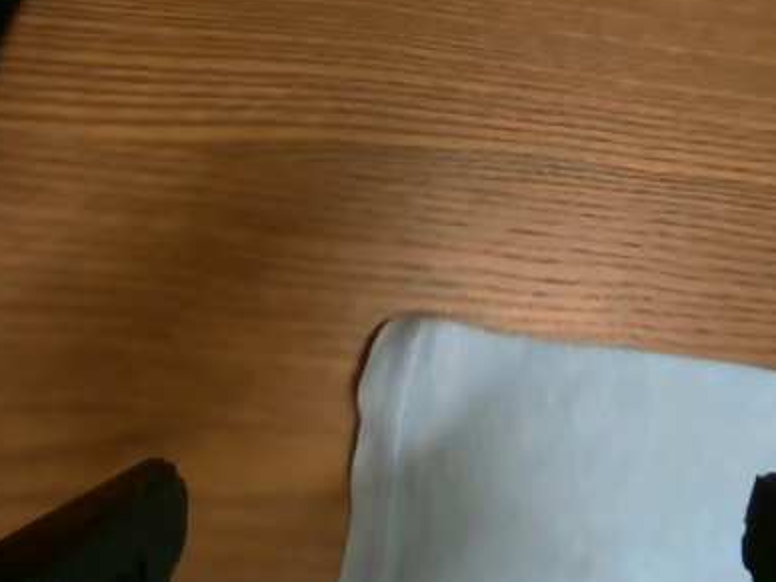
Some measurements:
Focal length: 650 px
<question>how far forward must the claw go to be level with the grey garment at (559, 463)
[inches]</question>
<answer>3.1 inches</answer>
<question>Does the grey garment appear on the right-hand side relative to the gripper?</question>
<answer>yes</answer>
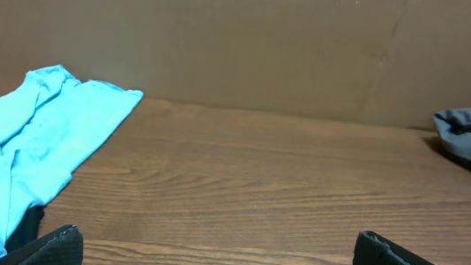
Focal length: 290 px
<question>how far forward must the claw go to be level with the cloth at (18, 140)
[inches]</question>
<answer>10.8 inches</answer>
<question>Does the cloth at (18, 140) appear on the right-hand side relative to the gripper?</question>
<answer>no</answer>
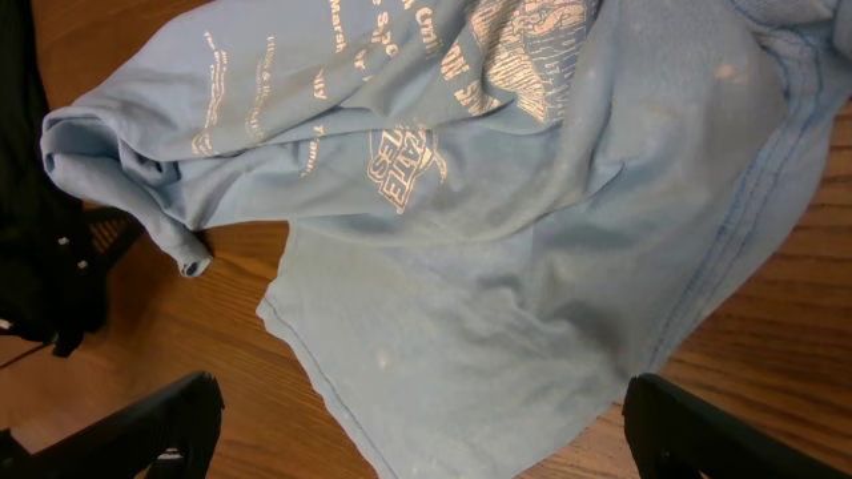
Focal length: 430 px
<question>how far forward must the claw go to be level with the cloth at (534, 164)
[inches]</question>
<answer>5.3 inches</answer>
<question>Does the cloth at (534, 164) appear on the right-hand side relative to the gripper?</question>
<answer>yes</answer>
